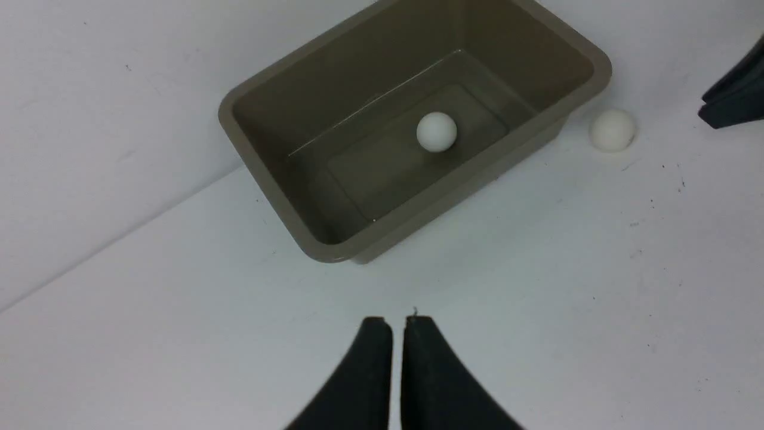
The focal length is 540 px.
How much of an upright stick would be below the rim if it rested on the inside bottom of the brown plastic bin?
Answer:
about 98mm
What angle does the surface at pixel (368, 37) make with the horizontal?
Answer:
about 87 degrees
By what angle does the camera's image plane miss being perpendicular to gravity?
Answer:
about 32 degrees
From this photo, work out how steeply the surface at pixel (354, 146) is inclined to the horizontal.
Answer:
about 0 degrees
